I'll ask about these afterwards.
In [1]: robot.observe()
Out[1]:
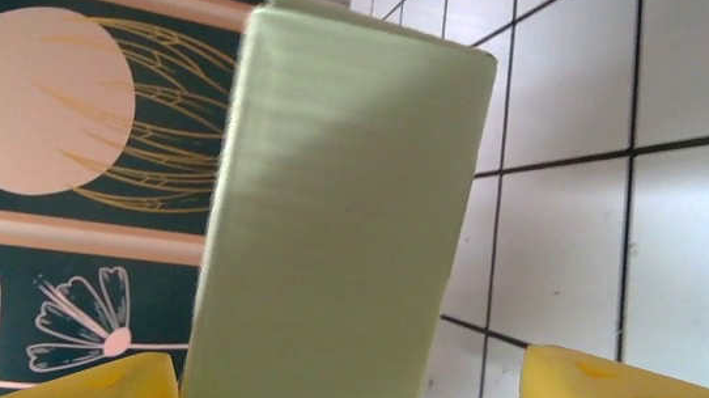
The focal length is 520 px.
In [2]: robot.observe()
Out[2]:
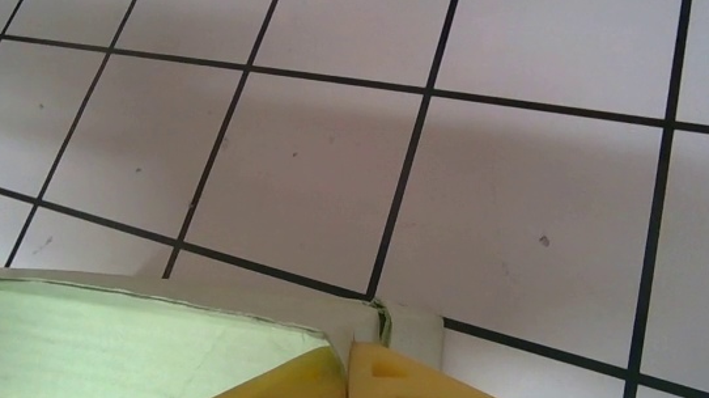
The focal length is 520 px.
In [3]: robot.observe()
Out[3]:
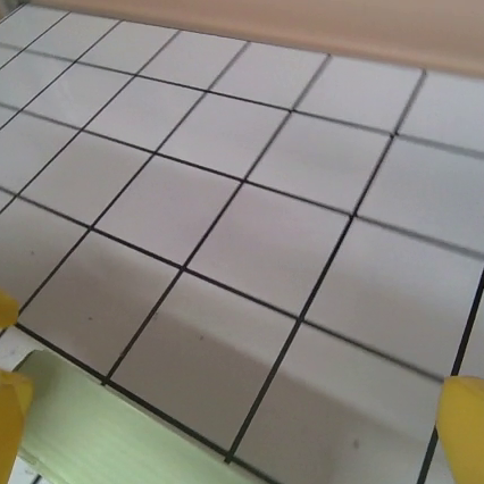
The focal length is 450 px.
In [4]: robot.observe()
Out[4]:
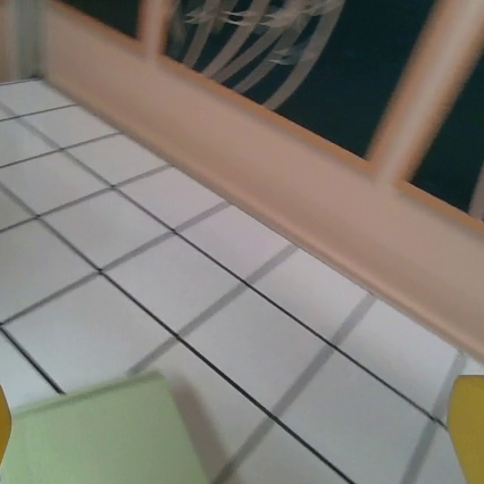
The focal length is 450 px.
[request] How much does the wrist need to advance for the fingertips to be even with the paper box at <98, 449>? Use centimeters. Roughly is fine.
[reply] ~11 cm.
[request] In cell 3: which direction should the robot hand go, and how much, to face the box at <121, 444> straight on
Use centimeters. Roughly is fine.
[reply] 4 cm to the left, 9 cm down.
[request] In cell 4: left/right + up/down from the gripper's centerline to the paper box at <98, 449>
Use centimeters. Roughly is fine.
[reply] 7 cm to the left, 16 cm down.
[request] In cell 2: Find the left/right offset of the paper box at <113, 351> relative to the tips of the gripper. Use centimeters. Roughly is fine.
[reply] 5 cm to the left.
